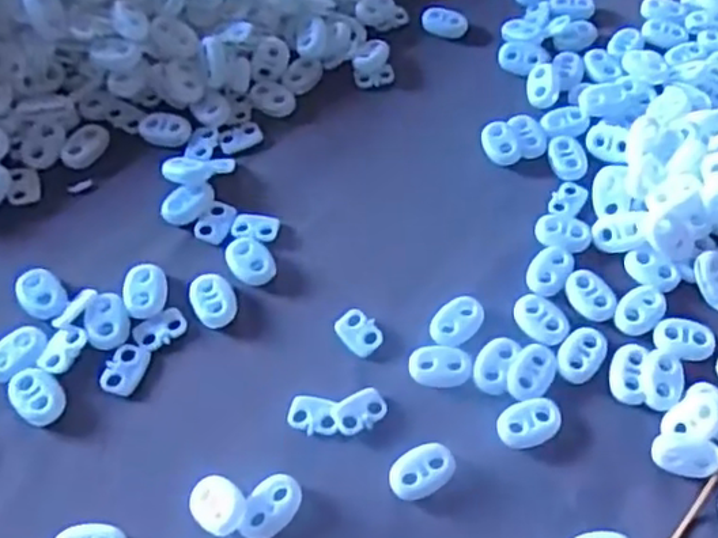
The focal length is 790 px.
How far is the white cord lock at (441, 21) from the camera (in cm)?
38.2
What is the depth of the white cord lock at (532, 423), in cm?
27.4
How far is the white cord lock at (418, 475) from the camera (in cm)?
26.6
